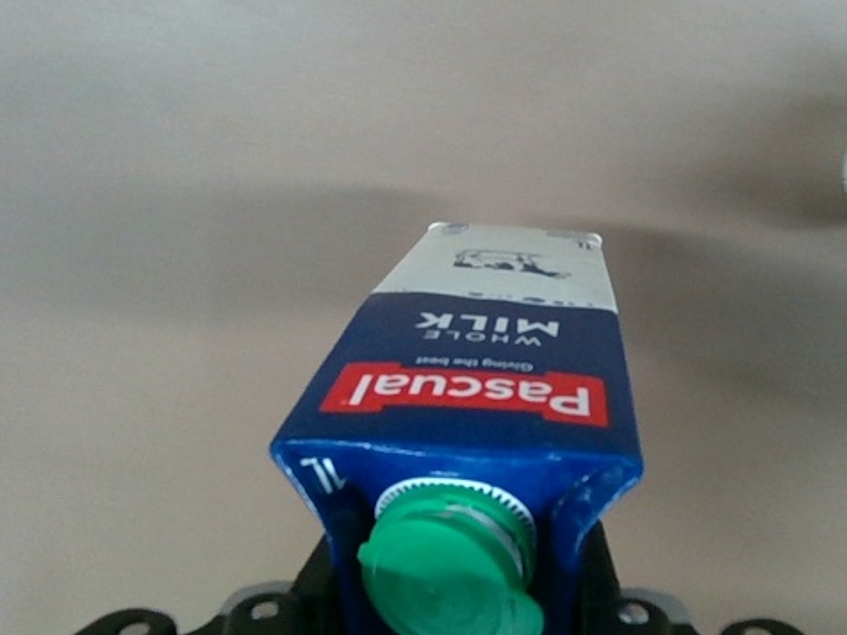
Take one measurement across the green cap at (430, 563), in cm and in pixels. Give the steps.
Real span: about 3.1 cm
Edges: (362, 544), (525, 590)
Apparent span = sqrt((525 - 362)^2 + (590 - 544)^2) = 169 px
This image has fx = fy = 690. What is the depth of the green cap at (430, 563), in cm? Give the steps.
Depth = focal length * real span / apparent span = 690 * 3.1 / 169 = 12.7 cm
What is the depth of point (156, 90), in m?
0.435
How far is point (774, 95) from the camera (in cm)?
43.4
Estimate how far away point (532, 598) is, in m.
0.125
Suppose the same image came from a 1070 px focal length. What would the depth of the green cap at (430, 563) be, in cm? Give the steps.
Depth = focal length * real span / apparent span = 1070 * 3.1 / 169 = 19.6 cm
